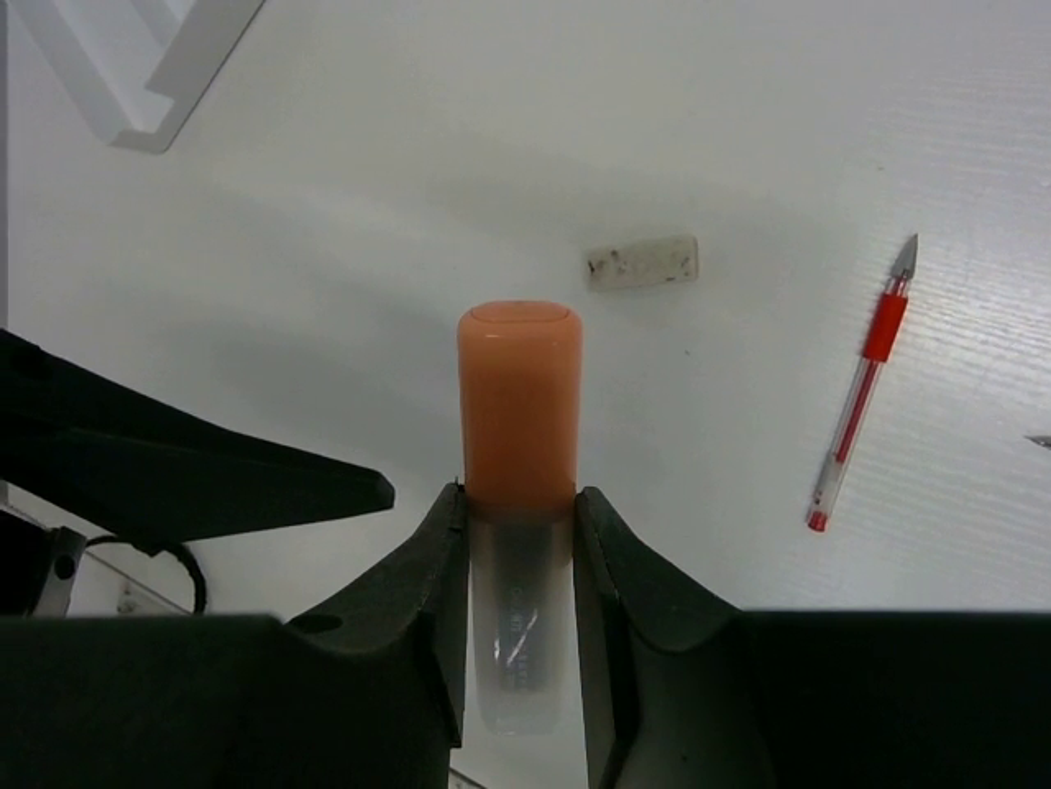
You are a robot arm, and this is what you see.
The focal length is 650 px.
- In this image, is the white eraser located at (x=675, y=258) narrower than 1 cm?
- No
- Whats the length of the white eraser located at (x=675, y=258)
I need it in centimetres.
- 5.5 cm
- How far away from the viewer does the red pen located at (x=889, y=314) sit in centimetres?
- 27.8 cm
